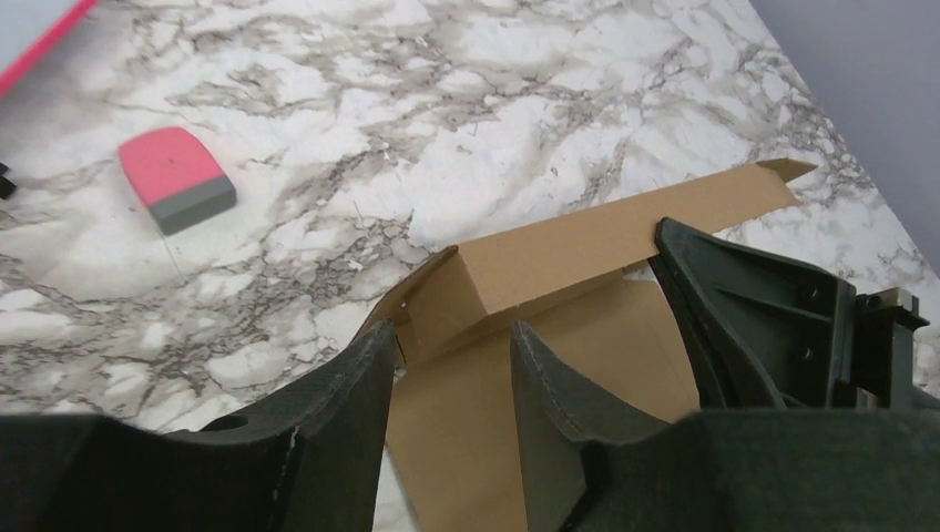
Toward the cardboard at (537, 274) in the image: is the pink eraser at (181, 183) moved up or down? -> down
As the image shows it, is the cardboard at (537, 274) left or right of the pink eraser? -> right
